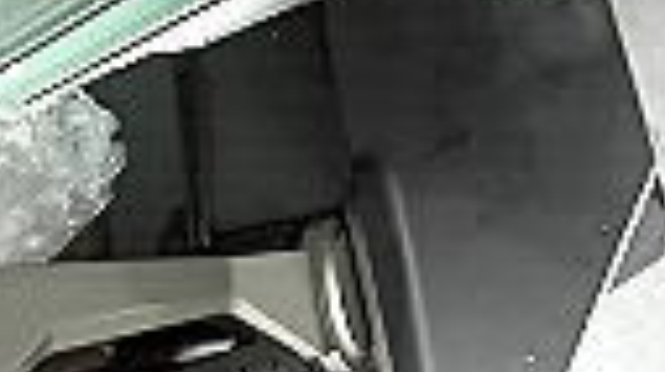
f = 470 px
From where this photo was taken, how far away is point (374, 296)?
15.2in
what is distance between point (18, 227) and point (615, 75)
17.0in
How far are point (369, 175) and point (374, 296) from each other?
4.1in
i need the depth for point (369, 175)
16.4in
